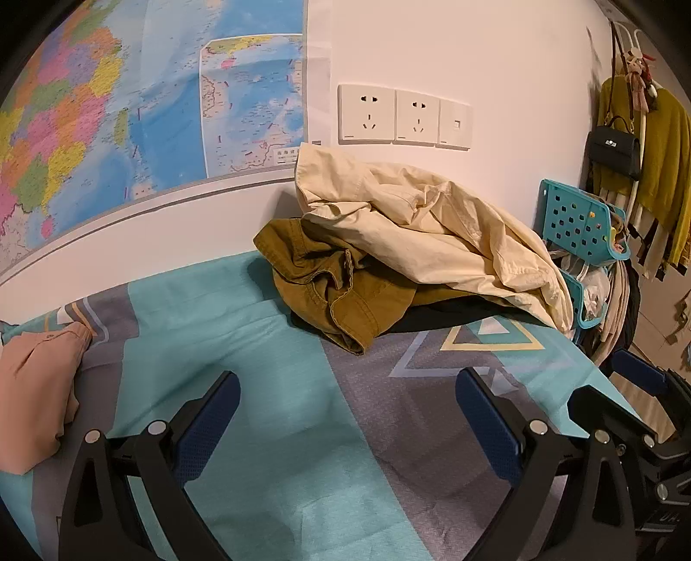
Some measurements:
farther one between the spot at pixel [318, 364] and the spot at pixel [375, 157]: spot at pixel [375, 157]
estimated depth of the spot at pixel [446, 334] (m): 0.295
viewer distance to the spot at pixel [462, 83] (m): 0.339
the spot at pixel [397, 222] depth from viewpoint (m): 0.271
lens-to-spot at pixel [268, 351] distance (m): 0.276
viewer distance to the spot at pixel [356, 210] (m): 0.254
